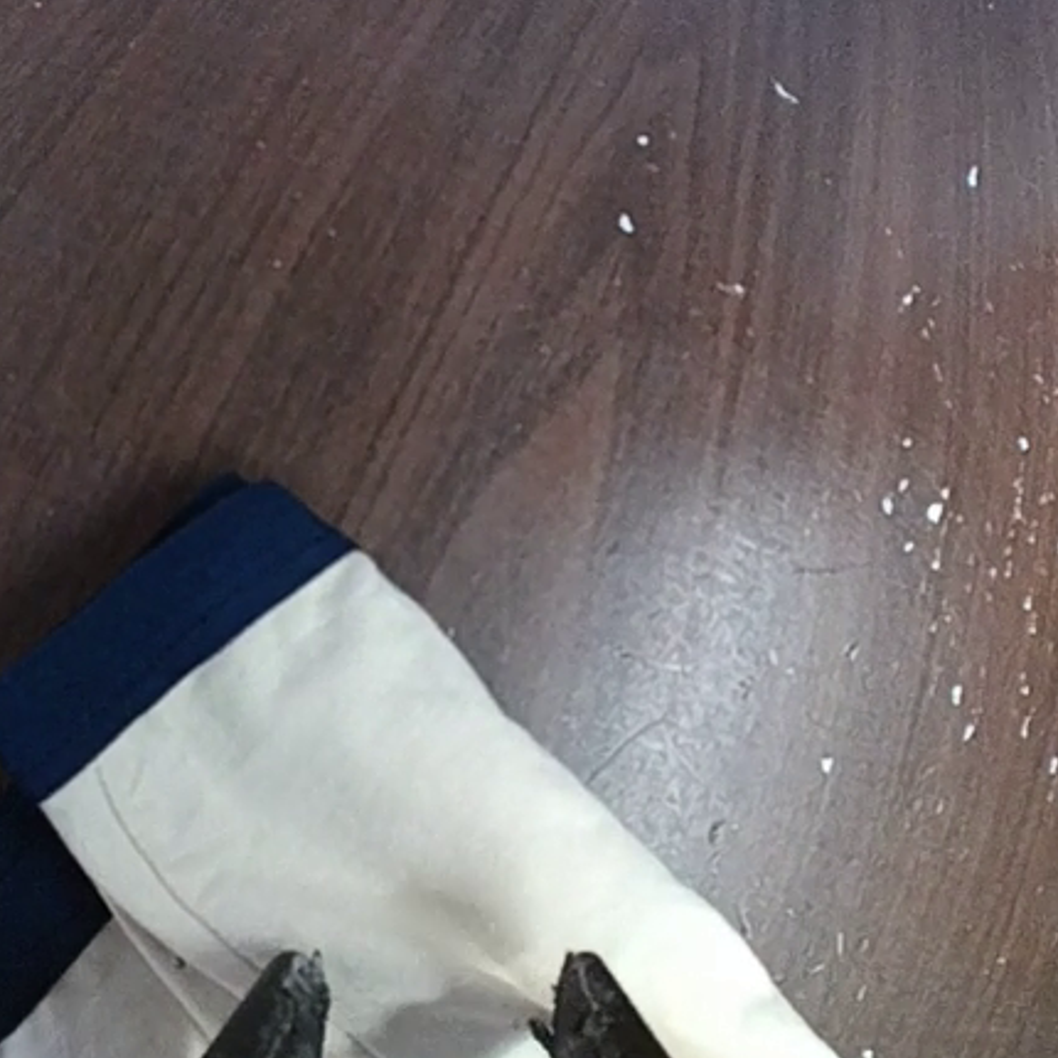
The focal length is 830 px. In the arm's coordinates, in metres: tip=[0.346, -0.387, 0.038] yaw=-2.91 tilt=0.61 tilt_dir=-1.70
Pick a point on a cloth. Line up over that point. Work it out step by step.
Cloth: at (262, 749)
Going straight down, the gripper lands at: (426, 977)
Offset right in the picture ≈ -0.022 m
Offset up in the picture ≈ 0.031 m
Picture right, in the arm's axes = (cos(yaw), sin(yaw)) = (cos(-2.91), sin(-2.91)) = (-0.973, -0.230)
Picture up, in the arm's axes = (-sin(yaw), cos(yaw)) = (0.230, -0.973)
Move = offset right · picture right + offset up · picture up = -0.022 · (-0.973, -0.230) + 0.031 · (0.230, -0.973) = (0.029, -0.025) m
Target = tip + move = (0.346, -0.387) + (0.029, -0.025) = (0.375, -0.412) m
Distance to move = √(0.029² + (-0.025)²) = 0.038 m
Already lined up (within 0.02 m)? 0.038 ≥ 0.02, so no
